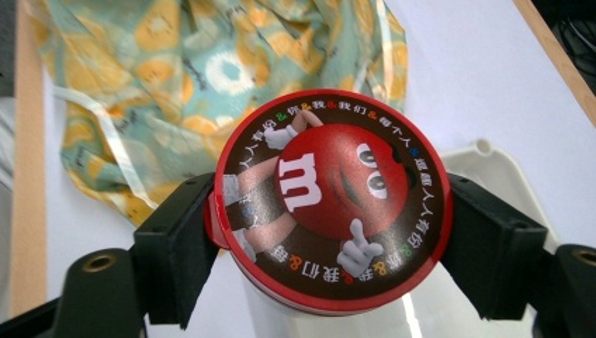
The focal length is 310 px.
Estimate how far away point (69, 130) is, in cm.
19.6
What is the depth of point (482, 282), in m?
0.073
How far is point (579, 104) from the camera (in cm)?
32.9
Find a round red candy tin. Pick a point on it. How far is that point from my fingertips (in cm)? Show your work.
Where the fingertips would meet: at (321, 192), depth ≈ 11.2 cm
Round red candy tin: at (329, 214), depth ≈ 8.0 cm
Forward = object depth − fingertip depth = 8.0 − 11.2 = -3.2 cm
Right of the fingertips ≈ 0.0 cm
Down from the fingertips ≈ 0.3 cm
Straight-line distance = √(forward² + right² + down²) = √((-3.2)² + 0.0² + 0.3²) = 3.2 cm
